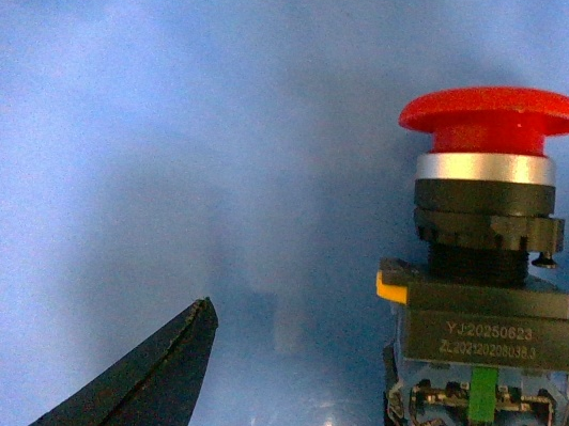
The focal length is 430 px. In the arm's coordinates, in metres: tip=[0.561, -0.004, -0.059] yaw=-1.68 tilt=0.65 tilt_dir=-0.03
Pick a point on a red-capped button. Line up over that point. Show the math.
Red-capped button: pixel (491, 230)
Going straight down, the gripper lands at: (379, 304)
Offset right in the image ~ 0.019 m
Offset up in the image ~ 0.016 m
Image right, in the arm's axes = (cos(yaw), sin(yaw)) = (cos(-1.68), sin(-1.68)) = (-0.109, -0.994)
Image up, in the arm's axes = (-sin(yaw), cos(yaw)) = (0.994, -0.109)
Move = offset right * image right + offset up * image up = 0.019 * (-0.109, -0.994) + 0.016 * (0.994, -0.109) = (0.014, -0.021) m
Goal = tip + move = (0.561, -0.004) + (0.014, -0.021) = (0.575, -0.025) m
Distance to move = sqrt(0.014**2 + (-0.021)**2) = 0.025 m
Already lined up (within 0.02 m)? 0.025 >= 0.02, so no
